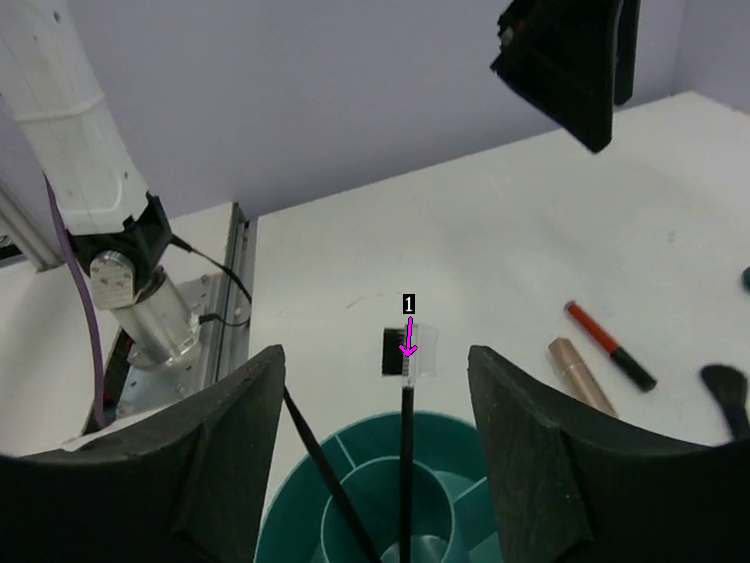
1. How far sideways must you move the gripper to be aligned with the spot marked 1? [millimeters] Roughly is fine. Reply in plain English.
Lining my fingers up with the spot marked 1 takes a sideways move of 14 mm to the right.
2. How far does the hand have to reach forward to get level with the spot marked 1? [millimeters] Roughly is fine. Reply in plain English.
The gripper's remaining advance to be level with the spot marked 1 is 34 mm.
